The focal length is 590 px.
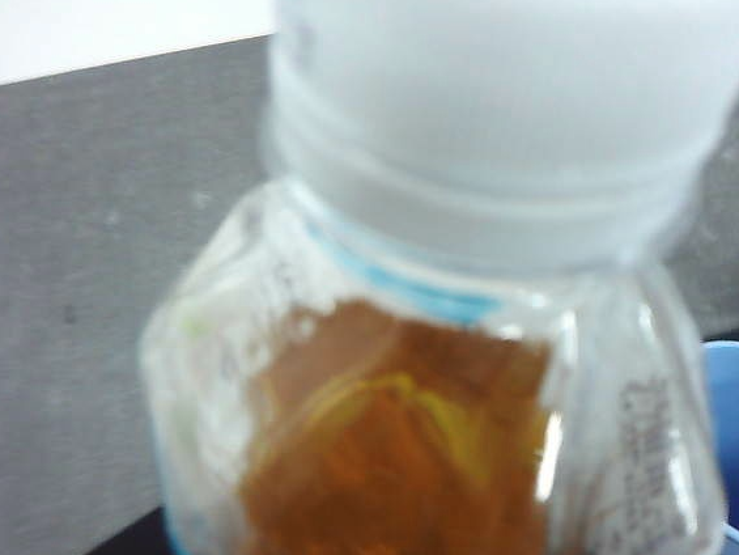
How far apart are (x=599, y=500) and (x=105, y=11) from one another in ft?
1.92

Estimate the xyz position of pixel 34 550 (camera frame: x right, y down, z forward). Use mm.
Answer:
(-173, 141, 314)

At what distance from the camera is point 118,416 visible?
0.36 m

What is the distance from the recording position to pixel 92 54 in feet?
1.84

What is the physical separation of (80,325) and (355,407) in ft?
0.92

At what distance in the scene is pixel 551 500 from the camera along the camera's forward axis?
0.276 ft

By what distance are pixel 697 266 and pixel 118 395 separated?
386 mm

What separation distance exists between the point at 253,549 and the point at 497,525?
80 mm

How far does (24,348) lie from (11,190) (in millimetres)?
159

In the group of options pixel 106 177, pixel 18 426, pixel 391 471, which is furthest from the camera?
pixel 106 177

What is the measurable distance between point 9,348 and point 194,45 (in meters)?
0.33

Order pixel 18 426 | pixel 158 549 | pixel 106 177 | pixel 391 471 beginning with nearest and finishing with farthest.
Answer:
pixel 158 549, pixel 391 471, pixel 18 426, pixel 106 177

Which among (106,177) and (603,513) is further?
(106,177)

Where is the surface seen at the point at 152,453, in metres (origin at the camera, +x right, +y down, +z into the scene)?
(-0.123, 0.100, 0.342)

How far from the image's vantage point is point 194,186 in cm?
47.5

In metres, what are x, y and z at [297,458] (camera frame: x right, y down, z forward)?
(-0.023, 0.058, 0.190)

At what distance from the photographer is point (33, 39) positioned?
0.54m

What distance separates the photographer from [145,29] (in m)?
0.56

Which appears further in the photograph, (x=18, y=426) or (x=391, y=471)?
(x=18, y=426)

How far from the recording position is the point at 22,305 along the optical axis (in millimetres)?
412

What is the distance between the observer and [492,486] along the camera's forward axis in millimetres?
178

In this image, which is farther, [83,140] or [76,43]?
[76,43]

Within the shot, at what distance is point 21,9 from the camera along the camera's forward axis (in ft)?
1.69
